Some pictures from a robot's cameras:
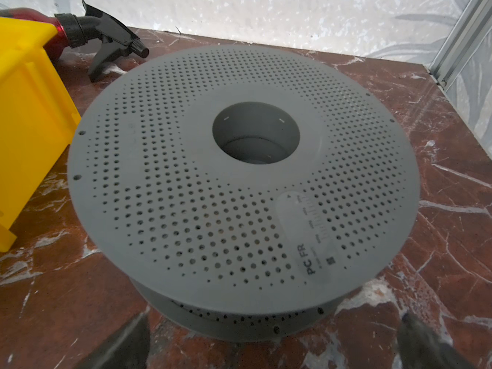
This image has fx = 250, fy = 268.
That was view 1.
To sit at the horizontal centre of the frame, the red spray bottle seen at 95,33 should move right.
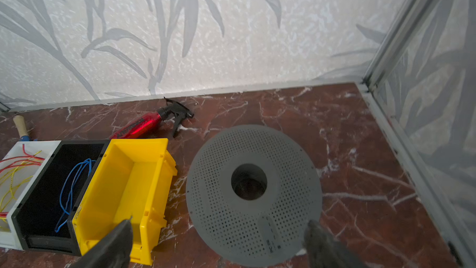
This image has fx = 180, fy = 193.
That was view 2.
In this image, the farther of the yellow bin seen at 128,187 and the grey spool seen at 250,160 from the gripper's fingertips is the yellow bin.
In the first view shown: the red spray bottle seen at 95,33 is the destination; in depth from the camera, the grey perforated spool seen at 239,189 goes farther
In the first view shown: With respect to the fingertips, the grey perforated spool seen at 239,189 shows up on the left side of the frame.
